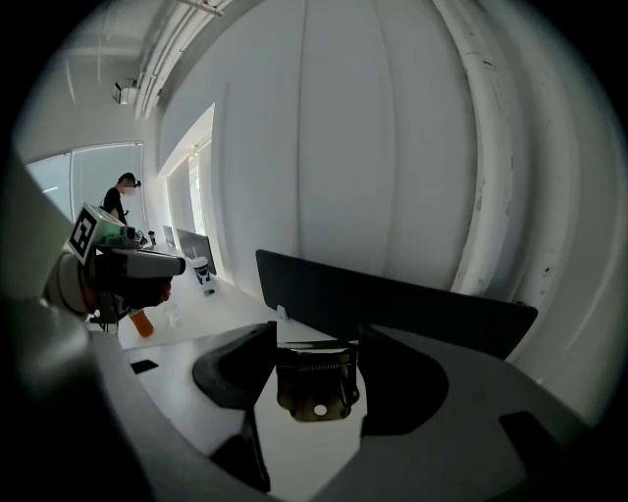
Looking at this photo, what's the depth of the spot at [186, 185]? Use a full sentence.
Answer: Relative to the camera, the spot at [186, 185] sits at a depth of 1234 mm.
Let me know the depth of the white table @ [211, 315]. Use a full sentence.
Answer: Along the camera's viewing axis, the white table @ [211, 315] is 516 mm out.
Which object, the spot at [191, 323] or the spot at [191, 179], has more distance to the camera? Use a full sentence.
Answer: From the camera's viewpoint, the farther of the spot at [191, 323] and the spot at [191, 179] is the spot at [191, 179].
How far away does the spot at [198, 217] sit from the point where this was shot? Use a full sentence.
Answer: The spot at [198, 217] lies at roughly 1237 mm from the camera.
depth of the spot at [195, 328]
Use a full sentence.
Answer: The distance from the camera to the spot at [195, 328] is 437 mm.
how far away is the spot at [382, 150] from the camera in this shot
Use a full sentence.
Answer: Seen from the camera, the spot at [382, 150] lies at a depth of 323 mm.
